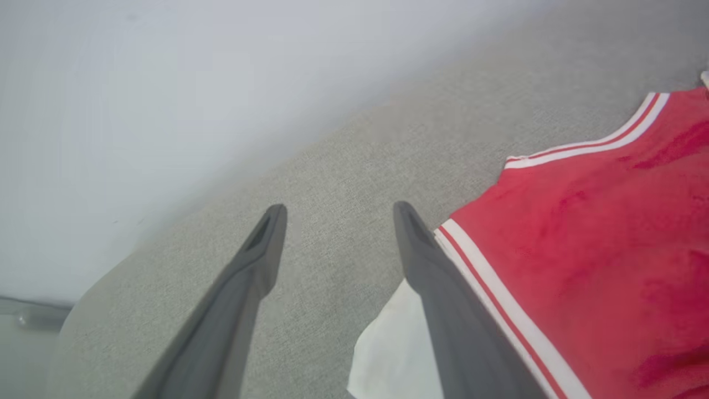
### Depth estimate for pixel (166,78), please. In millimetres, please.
351 mm

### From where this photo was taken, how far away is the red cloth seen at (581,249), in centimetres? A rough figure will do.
18 cm

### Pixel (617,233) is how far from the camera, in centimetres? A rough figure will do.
18 cm

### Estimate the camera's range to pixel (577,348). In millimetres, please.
147 mm

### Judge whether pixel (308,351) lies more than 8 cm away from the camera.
yes

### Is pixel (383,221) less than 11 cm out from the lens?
no

